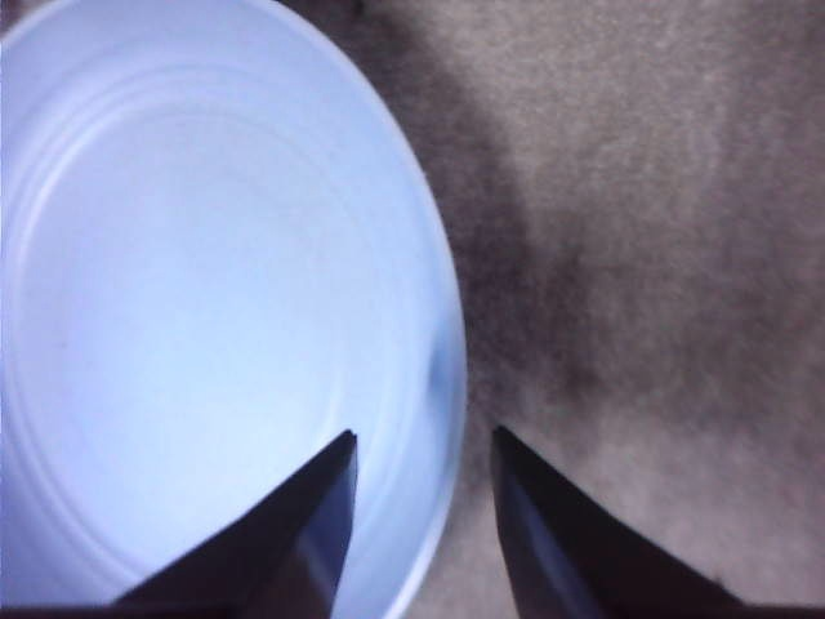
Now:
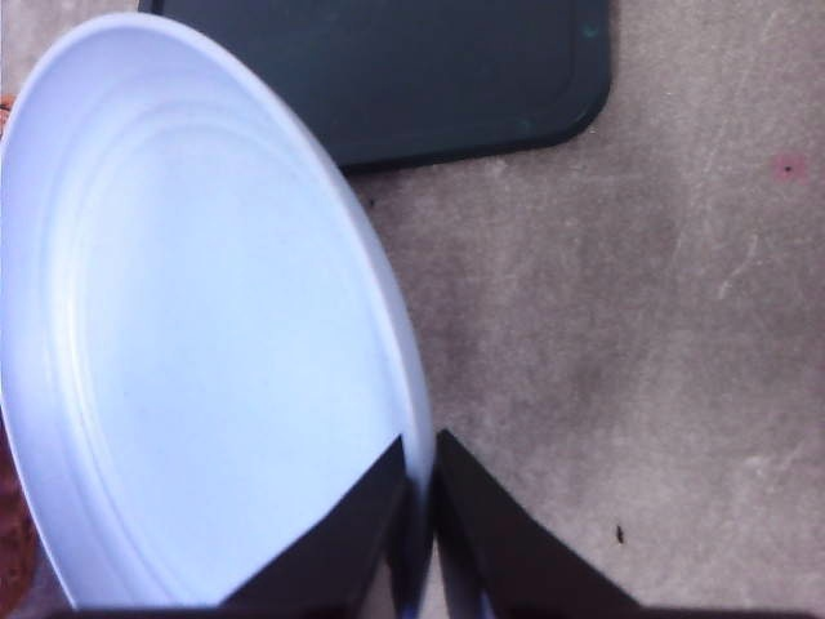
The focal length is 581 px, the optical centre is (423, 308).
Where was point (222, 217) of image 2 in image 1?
out of view
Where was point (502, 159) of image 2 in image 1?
out of view
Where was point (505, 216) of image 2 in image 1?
[597, 51]
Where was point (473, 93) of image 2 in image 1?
out of view
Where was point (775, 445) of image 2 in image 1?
out of view
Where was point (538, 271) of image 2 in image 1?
[643, 159]
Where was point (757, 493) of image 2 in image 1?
out of view
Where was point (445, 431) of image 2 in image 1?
on the gripper
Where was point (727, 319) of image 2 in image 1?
out of view
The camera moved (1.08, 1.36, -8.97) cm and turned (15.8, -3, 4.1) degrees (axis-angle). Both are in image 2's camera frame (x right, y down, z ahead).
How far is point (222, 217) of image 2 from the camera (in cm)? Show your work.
In image 1: out of view, so can't triangulate
Depth by eye ≈ 16.2 cm
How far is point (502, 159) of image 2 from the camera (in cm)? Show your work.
In image 1: out of view, so can't triangulate
Depth by eye ≈ 23.6 cm
